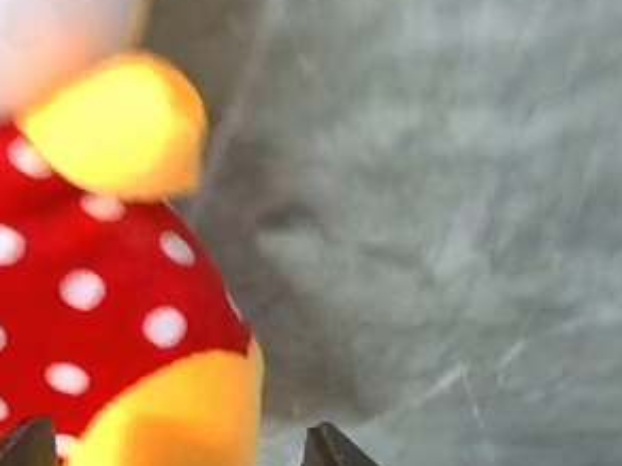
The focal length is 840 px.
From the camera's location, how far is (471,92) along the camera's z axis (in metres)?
0.22

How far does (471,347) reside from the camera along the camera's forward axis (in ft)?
0.72

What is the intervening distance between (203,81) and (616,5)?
104mm

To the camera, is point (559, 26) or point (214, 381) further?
point (559, 26)

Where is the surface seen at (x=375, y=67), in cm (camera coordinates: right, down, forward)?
(1.6, -4.2, 22.7)

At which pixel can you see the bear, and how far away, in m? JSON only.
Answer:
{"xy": [15, 239], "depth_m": 0.170}

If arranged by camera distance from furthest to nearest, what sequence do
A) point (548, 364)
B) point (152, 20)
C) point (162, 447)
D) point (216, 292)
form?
1. point (152, 20)
2. point (548, 364)
3. point (216, 292)
4. point (162, 447)

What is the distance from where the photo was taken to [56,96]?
0.17 meters

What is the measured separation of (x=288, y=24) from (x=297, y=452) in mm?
115

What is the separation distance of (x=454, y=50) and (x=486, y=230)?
46 mm

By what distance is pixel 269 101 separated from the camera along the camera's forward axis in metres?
0.23

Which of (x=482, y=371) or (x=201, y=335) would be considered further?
(x=482, y=371)

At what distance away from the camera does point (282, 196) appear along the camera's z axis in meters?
0.23

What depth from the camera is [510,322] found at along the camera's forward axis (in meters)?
0.22

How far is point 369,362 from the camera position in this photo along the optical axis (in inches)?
8.79

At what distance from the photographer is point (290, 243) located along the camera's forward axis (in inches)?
8.98

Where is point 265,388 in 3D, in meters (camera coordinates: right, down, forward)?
(-0.013, 0.043, 0.227)

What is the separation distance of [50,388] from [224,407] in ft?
0.12
